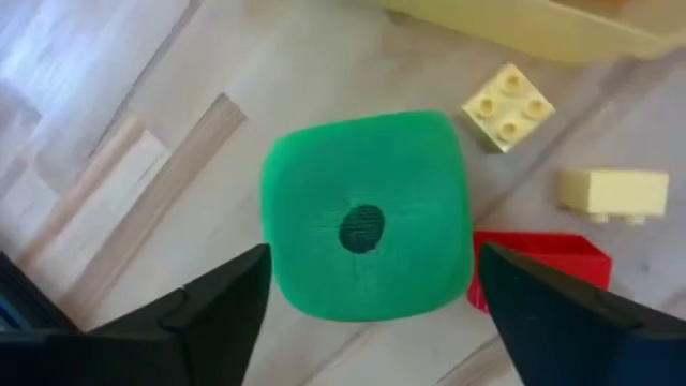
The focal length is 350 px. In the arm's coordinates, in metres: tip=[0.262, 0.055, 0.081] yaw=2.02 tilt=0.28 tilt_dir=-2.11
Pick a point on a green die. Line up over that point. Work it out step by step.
Green die: pixel (364, 219)
Spot straight below the gripper: (381, 242)
Gap right in the picture ≈ -0.006 m
Gap up in the picture ≈ 0.008 m
Picture right, in the arm's axes = (cos(yaw), sin(yaw)) = (cos(2.02), sin(2.02)) = (-0.434, 0.901)
Picture up, in the arm's axes = (-sin(yaw), cos(yaw)) = (-0.901, -0.434)
Move = gap right × picture right + gap up × picture up = -0.006 × (-0.434, 0.901) + 0.008 × (-0.901, -0.434) = (-0.005, -0.009) m
Target = tip + move = (0.262, 0.055) + (-0.005, -0.009) = (0.257, 0.046) m
Distance to move = √((-0.005)² + (-0.009)²) = 0.010 m
Lined up to begin with (within 0.02 m)? 0.010 < 0.02, so yes
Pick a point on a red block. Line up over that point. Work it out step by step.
Red block: pixel (580, 265)
Spot straight below the gripper: (381, 242)
Gap right in the picture ≈ 0.091 m
Gap up in the picture ≈ -0.021 m
Picture right, in the arm's axes = (cos(yaw), sin(yaw)) = (cos(2.02), sin(2.02)) = (-0.434, 0.901)
Picture up, in the arm's axes = (-sin(yaw), cos(yaw)) = (-0.901, -0.434)
Move = gap right × picture right + gap up × picture up = 0.091 × (-0.434, 0.901) + (-0.021) × (-0.901, -0.434) = (-0.021, 0.091) m
Target = tip + move = (0.262, 0.055) + (-0.021, 0.091) = (0.241, 0.146) m
Distance to move = √((-0.021)² + 0.091²) = 0.093 m
Lined up to begin with (within 0.02 m)? 0.093 ≥ 0.02, so no
